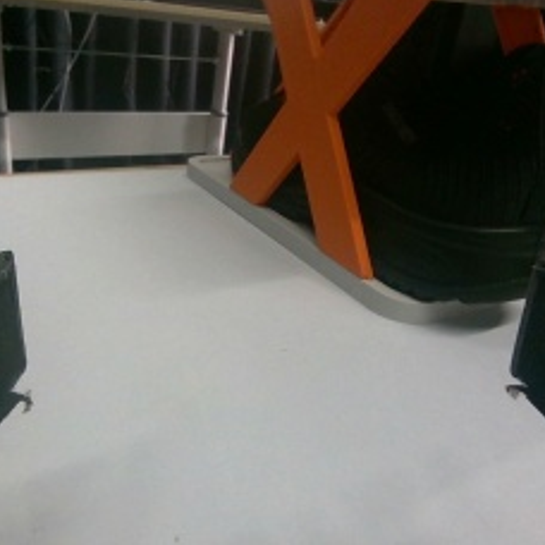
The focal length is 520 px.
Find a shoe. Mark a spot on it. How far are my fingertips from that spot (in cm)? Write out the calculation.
Where the fingertips would meet: at (264, 293), depth ≈ 11.4 cm
Shoe: at (452, 144), depth ≈ 26.5 cm
Forward = object depth − fingertip depth = 26.5 − 11.4 = 15.1 cm
Right of the fingertips ≈ 11.0 cm
Down from the fingertips ≈ -6.6 cm
Total distance = √(forward² + right² + down²) = √(15.1² + 11.0² + (-6.6)²) = 19.8 cm
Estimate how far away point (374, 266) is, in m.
0.278
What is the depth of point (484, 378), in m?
0.226
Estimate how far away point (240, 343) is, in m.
0.231
